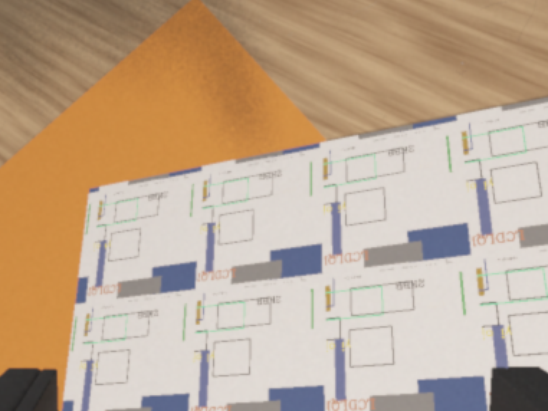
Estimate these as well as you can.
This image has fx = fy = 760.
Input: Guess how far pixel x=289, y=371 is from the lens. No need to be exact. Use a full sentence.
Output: Seen from the camera, pixel x=289, y=371 lies at a depth of 26 centimetres.
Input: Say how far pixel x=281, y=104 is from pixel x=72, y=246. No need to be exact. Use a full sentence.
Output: Pixel x=72, y=246 lies at a distance from pixel x=281, y=104 of about 11 centimetres.
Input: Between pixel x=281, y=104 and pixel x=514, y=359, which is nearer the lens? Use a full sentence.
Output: When pixel x=514, y=359 and pixel x=281, y=104 are compared by distance to the camera, the closer is pixel x=514, y=359.
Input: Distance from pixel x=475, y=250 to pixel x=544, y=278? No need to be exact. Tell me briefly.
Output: The estimated distance from pixel x=475, y=250 to pixel x=544, y=278 is 2 centimetres.
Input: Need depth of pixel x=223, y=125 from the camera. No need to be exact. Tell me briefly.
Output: The depth of pixel x=223, y=125 is 31 centimetres.
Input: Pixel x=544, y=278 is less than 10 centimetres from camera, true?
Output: No.
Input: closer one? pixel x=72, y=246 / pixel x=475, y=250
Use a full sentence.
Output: For pixel x=72, y=246 versus pixel x=475, y=250, closer to the camera is pixel x=475, y=250.
